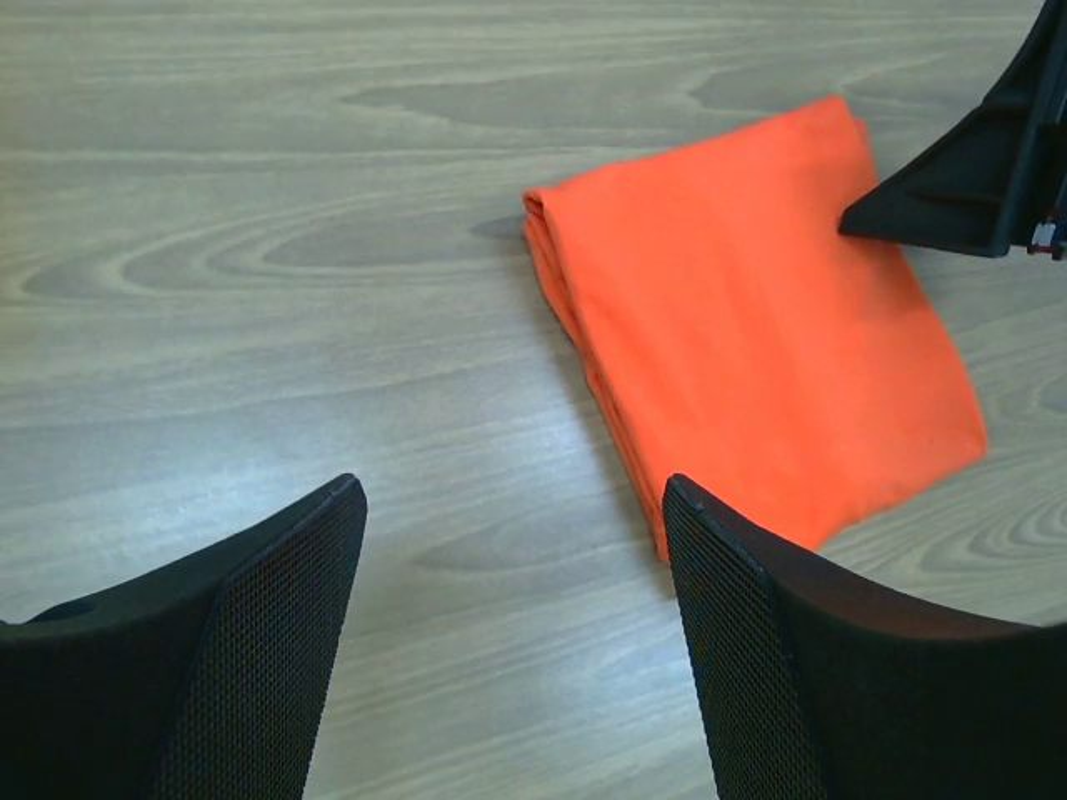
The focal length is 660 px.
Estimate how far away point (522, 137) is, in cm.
33.2
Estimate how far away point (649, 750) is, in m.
0.29
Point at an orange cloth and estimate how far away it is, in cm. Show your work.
Pixel: (772, 359)
Opposite edges: (678, 150), (839, 529)
Size in the image = sqrt((839 - 678)**2 + (529 - 150)**2) = 412 px
Physical size ~ 20.2 cm
Distance = focal length * physical size / size in the image = 660 * 20.2 / 412 = 32.4 cm
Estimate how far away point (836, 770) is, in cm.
6.8
